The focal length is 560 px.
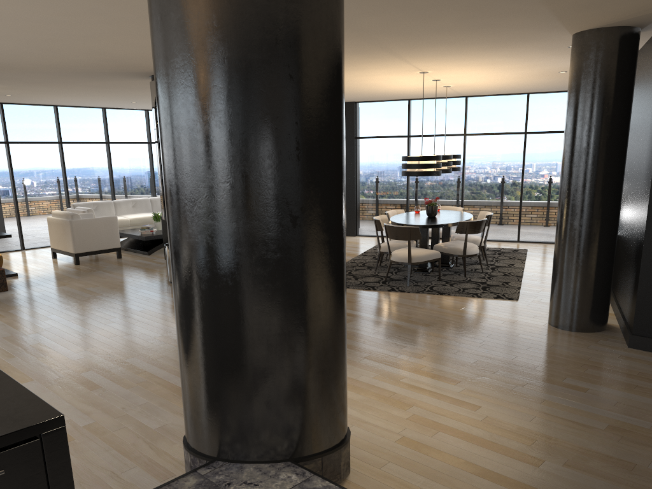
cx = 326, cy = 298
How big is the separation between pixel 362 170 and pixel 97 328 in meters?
7.28

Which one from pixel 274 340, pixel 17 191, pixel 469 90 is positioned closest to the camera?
pixel 274 340

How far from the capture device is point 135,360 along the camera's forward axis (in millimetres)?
4943

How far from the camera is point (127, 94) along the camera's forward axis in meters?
9.35

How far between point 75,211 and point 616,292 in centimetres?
964

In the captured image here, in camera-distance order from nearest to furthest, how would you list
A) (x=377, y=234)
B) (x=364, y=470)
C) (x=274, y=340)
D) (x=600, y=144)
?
(x=274, y=340) < (x=364, y=470) < (x=600, y=144) < (x=377, y=234)

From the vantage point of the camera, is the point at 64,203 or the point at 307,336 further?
the point at 64,203

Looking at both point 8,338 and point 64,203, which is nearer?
point 8,338

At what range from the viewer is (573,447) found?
336cm

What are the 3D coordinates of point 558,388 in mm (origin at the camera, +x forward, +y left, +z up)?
(4195, -1737, -674)

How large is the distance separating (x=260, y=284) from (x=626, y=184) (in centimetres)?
514

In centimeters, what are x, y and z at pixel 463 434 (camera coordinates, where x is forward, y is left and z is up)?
(354, -86, -86)

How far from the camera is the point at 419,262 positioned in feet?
24.3

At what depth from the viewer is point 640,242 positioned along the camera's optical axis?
194 inches

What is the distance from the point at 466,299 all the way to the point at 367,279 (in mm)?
1587

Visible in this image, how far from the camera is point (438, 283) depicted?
296 inches

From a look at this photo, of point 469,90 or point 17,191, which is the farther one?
point 17,191

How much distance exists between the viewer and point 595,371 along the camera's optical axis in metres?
4.51

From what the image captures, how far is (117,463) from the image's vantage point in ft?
10.8

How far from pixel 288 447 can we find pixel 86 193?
34.6 ft

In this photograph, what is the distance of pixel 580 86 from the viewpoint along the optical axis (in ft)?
16.5

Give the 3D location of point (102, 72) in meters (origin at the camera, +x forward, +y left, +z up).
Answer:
(6.91, 2.75, 2.77)

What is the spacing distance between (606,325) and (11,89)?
28.5 ft
